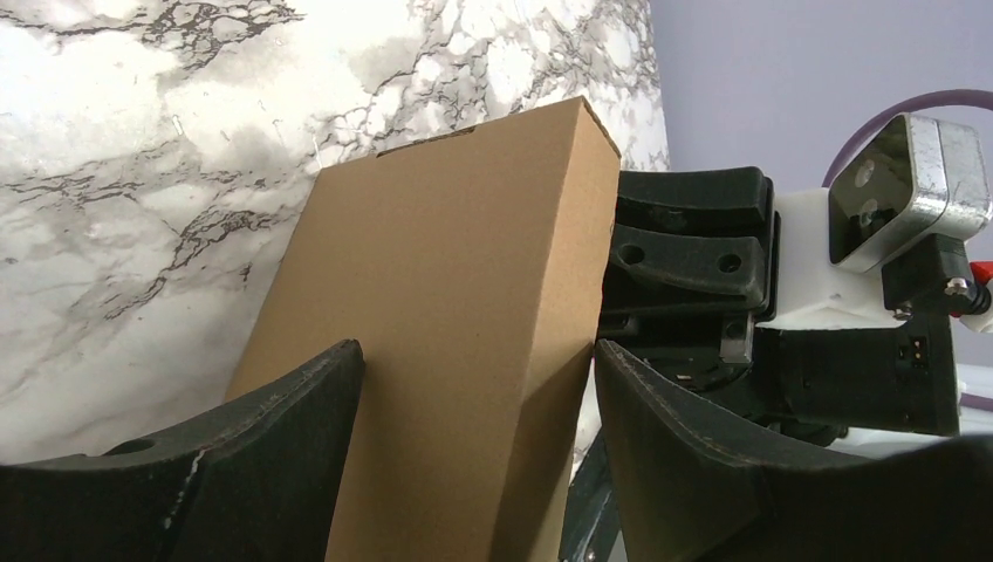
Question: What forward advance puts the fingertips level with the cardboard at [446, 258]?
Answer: 2 cm.

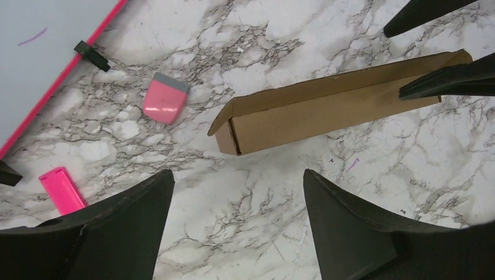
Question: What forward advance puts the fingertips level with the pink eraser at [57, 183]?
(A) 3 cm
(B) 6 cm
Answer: B

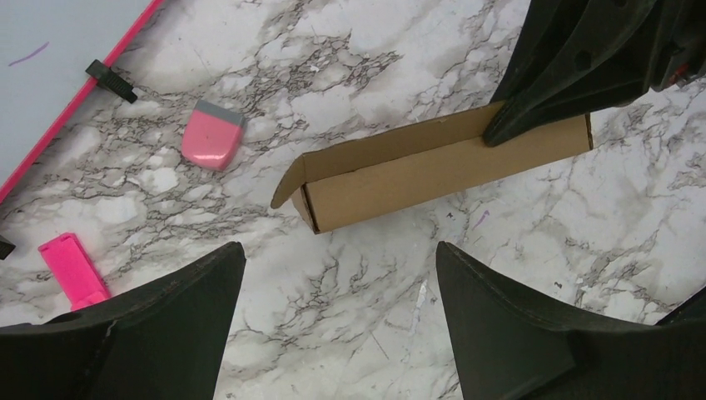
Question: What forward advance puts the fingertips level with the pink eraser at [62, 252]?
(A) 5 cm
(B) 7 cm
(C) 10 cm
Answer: B

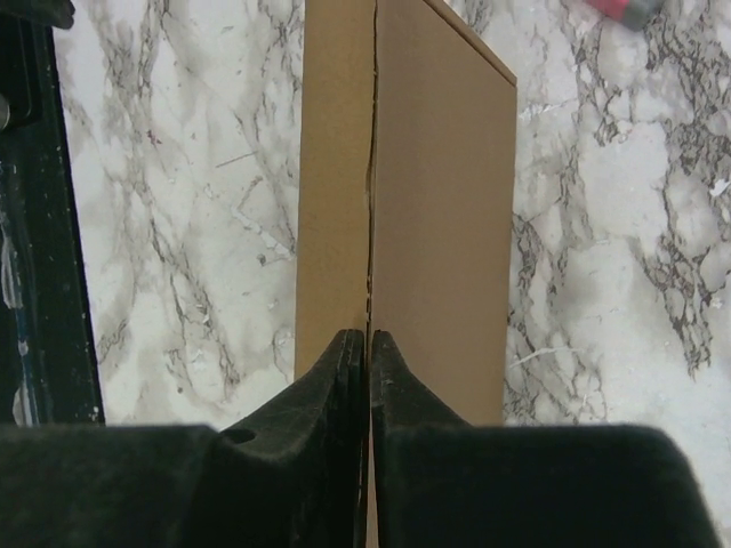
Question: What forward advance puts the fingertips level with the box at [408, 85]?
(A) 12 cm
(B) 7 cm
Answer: B

